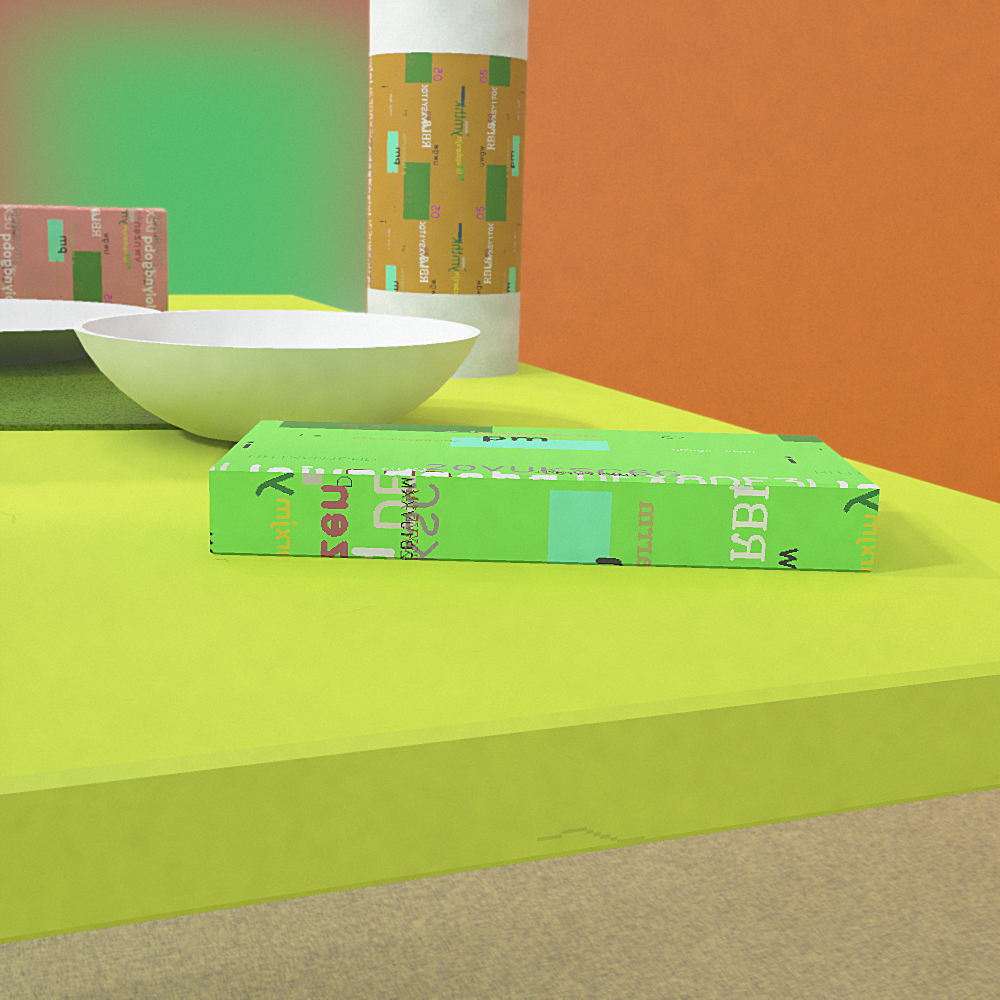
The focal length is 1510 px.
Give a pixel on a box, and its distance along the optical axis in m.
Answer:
(542, 497), 0.368 m

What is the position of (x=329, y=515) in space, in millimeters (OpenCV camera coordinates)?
(-42, 4, 369)

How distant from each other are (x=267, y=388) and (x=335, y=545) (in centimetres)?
12.7

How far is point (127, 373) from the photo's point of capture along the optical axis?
1.633 ft

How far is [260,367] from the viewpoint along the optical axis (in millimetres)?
477

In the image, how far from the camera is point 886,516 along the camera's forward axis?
17.26 inches

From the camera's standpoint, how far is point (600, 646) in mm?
306

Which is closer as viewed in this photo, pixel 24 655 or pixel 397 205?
pixel 24 655

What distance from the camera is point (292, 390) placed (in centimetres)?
48.5

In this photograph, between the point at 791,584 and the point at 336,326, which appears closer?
the point at 791,584

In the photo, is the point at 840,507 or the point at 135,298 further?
the point at 135,298

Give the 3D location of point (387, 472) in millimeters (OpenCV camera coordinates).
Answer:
(-27, -7, 367)

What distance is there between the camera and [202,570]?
14.04 inches

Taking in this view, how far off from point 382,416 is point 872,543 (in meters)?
0.201

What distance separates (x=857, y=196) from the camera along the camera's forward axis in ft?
12.638

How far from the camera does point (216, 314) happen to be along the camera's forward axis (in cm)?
60.0

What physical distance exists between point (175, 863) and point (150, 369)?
0.272m

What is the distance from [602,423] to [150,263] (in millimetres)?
402
